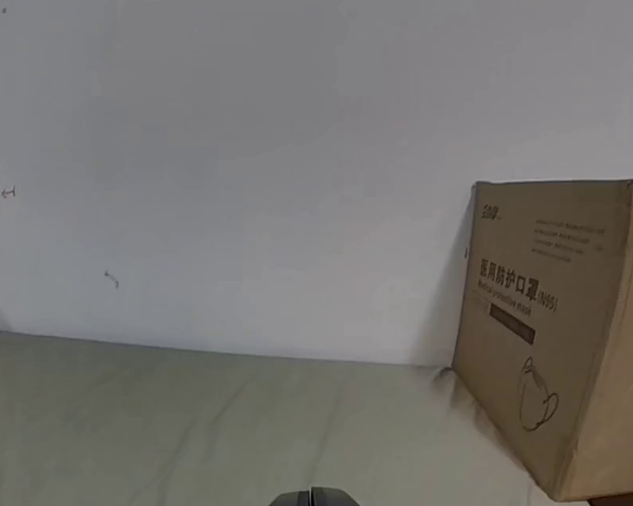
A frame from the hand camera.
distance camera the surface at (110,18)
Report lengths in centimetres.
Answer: Around 101.6 cm.
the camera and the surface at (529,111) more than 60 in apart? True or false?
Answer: False.
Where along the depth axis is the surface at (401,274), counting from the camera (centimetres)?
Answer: Around 113.6 cm.
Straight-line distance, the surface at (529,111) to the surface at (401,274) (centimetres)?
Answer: Around 56.6 cm.
